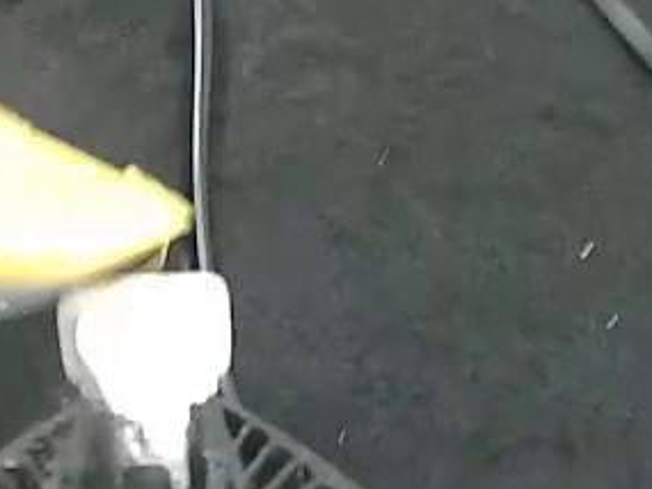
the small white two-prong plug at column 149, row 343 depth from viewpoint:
0.131 m
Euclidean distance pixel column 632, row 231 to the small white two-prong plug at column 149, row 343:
0.163 m
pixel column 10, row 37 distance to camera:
0.230 m
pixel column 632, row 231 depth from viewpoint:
0.262 m
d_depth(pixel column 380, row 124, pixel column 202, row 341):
0.119 m
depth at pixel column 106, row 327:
0.131 m
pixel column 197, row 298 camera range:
0.133 m
